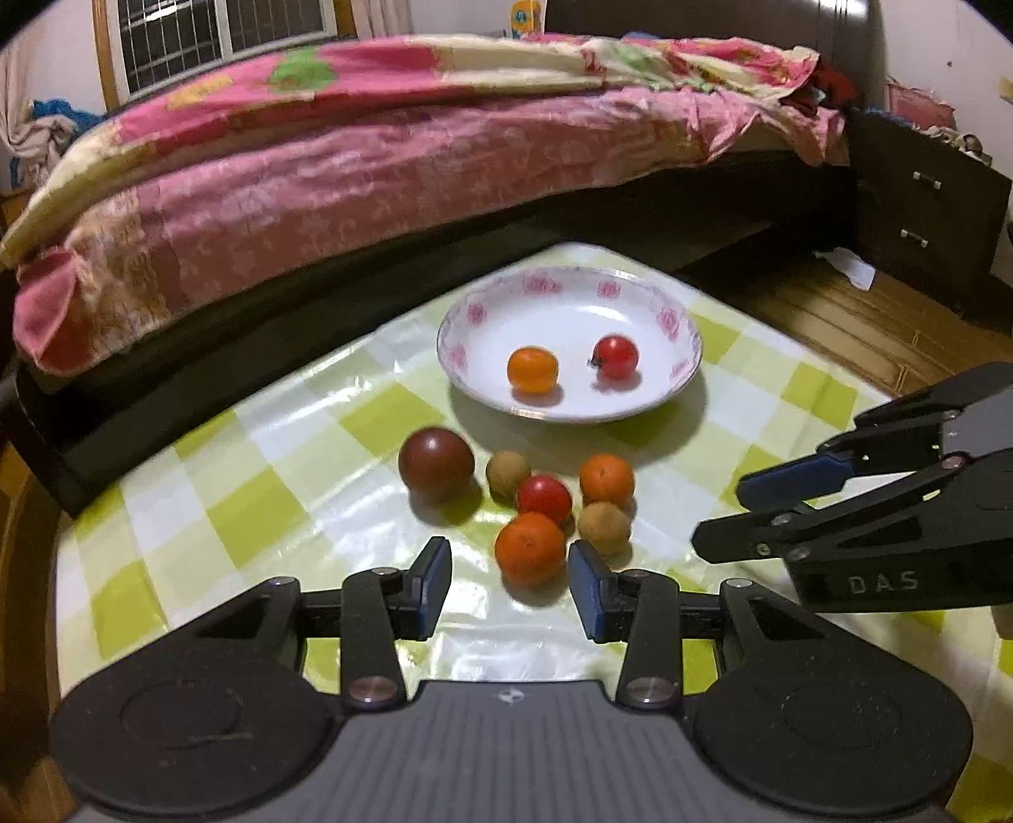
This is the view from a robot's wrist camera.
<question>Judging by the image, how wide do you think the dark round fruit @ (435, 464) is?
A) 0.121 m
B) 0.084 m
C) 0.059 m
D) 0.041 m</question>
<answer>D</answer>
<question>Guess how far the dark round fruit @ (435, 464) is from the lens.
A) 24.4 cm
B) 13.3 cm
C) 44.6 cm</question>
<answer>A</answer>
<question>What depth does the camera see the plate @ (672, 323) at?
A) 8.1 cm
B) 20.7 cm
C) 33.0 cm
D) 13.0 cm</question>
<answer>C</answer>
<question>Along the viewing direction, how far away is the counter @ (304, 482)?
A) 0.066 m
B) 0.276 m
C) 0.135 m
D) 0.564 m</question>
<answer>B</answer>
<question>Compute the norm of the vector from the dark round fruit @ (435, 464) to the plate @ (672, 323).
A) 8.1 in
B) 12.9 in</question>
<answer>A</answer>
